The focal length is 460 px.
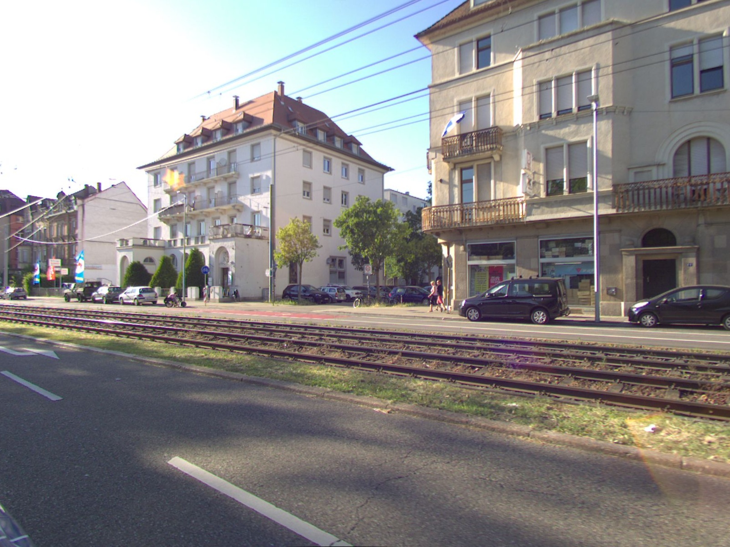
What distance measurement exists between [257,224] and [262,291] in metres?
6.74

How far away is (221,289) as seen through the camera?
3821 cm

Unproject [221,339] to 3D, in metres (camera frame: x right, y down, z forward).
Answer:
(-4.01, 1.78, 12.51)

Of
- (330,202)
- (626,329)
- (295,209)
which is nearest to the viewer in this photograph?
(626,329)

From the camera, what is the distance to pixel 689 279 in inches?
761

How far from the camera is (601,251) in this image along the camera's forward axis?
70.0ft

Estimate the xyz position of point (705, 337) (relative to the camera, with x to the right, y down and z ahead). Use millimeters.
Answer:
(9468, 1742, 13204)

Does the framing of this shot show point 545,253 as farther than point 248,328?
Yes

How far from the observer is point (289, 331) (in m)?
14.8

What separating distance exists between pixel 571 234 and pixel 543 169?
3292mm

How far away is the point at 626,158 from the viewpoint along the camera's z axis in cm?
2071

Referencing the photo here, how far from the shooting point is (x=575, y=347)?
10.2 meters

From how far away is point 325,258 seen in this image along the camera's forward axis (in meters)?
49.3

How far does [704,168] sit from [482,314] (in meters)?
10.8

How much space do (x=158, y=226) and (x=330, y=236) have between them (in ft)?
72.3

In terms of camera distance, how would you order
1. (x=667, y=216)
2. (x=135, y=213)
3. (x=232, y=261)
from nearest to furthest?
(x=667, y=216) → (x=232, y=261) → (x=135, y=213)

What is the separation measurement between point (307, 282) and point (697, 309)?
117ft

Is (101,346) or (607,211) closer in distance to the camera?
(101,346)

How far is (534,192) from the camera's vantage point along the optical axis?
22299mm

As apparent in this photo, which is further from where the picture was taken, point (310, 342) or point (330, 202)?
point (330, 202)

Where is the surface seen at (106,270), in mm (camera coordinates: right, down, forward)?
(-41946, -569, 71810)

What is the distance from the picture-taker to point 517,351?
9525 millimetres

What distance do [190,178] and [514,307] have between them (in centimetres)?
4283
